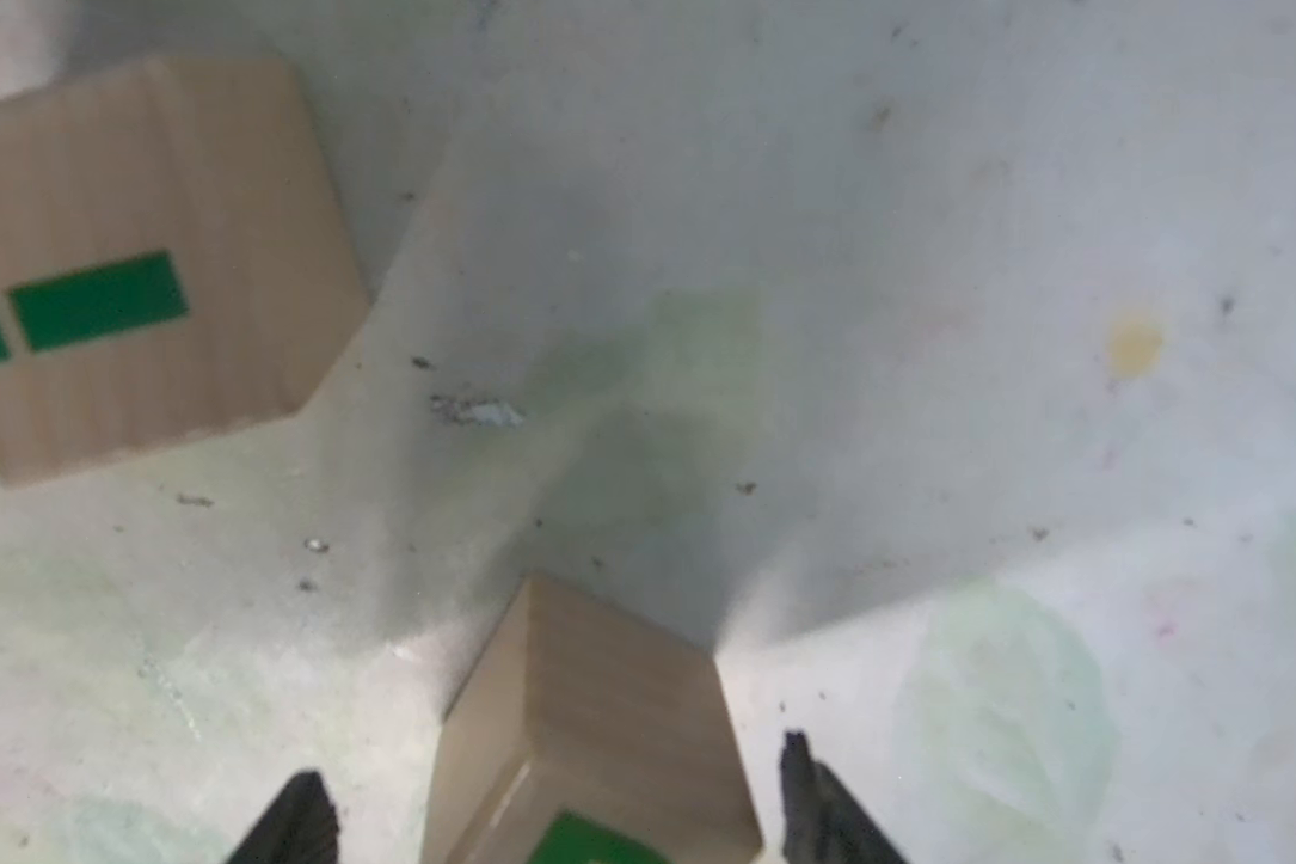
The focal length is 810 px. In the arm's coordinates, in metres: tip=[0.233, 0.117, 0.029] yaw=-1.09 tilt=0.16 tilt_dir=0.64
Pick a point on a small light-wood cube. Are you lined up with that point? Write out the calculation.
Small light-wood cube: at (588, 855)
Where the gripper would land: (542, 795)
Gap right in the picture ≈ 0.005 m
Gap up in the picture ≈ 0.002 m
Picture right, in the arm's axes = (cos(yaw), sin(yaw)) = (cos(-1.09), sin(-1.09)) = (0.462, -0.887)
Picture up, in the arm's axes = (-sin(yaw), cos(yaw)) = (0.887, 0.462)
Move = gap right × picture right + gap up × picture up = 0.005 × (0.462, -0.887) + 0.002 × (0.887, 0.462) = (0.004, -0.004) m
Target = tip + move = (0.233, 0.117) + (0.004, -0.004) = (0.237, 0.113) m
Length of the move = √(0.004² + (-0.004)²) = 0.006 m
Lined up (within 0.02 m)? 0.006 < 0.02, so yes
